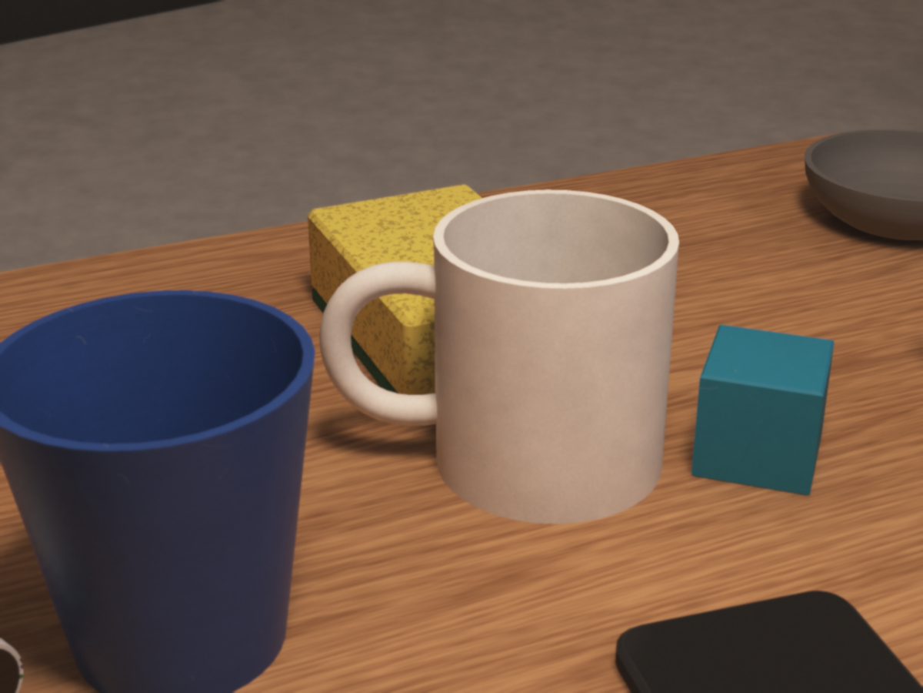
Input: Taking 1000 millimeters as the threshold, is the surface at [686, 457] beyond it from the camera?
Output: No
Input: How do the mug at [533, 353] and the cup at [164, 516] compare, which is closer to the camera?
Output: The cup
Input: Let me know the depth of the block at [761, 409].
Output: Roughly 443 millimeters
